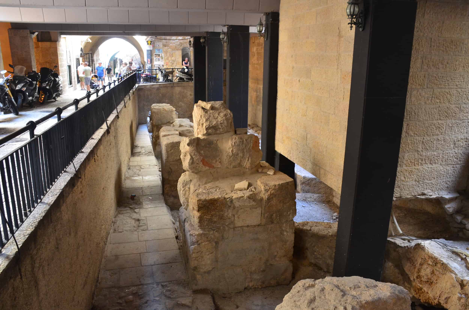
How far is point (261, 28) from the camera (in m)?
6.20
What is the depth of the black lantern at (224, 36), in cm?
877.3
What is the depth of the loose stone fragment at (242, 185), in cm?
468.4
